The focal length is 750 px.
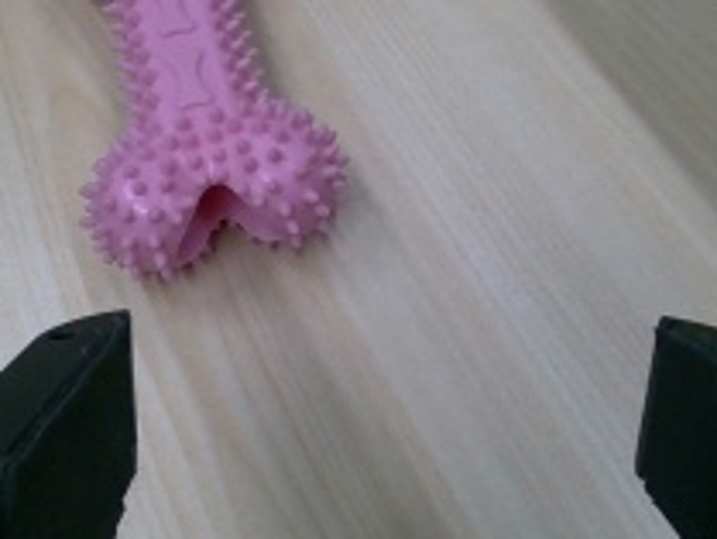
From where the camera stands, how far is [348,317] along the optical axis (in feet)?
0.571

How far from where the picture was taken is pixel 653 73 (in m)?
0.200

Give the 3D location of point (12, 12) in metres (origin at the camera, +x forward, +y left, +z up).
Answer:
(0.207, 0.098, 0.073)

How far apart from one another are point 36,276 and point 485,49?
0.130 m

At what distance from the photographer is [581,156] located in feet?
0.626

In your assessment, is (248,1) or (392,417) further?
(248,1)

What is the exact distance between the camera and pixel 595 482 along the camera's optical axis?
161mm

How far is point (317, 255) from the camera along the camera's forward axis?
0.180 m

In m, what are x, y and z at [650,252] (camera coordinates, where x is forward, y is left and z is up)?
(0.181, -0.069, 0.004)

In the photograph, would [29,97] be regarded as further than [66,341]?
Yes

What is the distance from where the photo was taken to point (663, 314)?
0.175m

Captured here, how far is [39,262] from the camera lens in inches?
7.02

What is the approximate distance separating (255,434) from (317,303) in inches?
1.32

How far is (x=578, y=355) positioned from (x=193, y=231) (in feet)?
0.301

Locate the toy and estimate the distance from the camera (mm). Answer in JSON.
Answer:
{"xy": [190, 80], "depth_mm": 164}

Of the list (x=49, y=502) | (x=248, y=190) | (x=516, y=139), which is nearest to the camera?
(x=49, y=502)

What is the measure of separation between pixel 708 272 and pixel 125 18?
148mm

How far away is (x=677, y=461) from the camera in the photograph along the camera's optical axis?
91 millimetres
